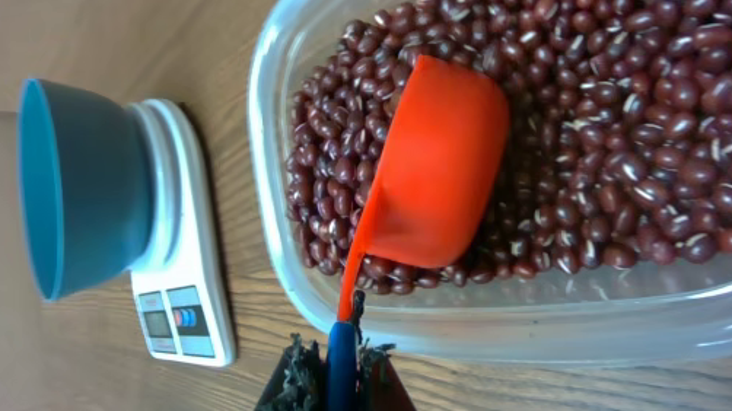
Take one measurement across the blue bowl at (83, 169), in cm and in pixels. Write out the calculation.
Actual span: about 13.9 cm
Edges: (74, 88), (97, 285)
Span in pixels = sqrt((97 - 74)^2 + (285 - 88)^2) = 198 px
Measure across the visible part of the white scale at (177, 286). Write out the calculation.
Actual span: about 21.3 cm
Edges: (148, 99), (191, 363)
Span in pixels = sqrt((191 - 148)^2 + (363 - 99)^2) = 267 px
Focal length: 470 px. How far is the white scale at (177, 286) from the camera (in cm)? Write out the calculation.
Depth = focal length * actual span / span in pixels = 470 * 21.3 / 267 = 37.5 cm
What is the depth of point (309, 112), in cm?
16.5
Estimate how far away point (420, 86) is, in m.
0.12
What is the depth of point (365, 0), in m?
0.15
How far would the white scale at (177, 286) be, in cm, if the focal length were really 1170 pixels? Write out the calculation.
Depth = focal length * actual span / span in pixels = 1170 * 21.3 / 267 = 93.3 cm
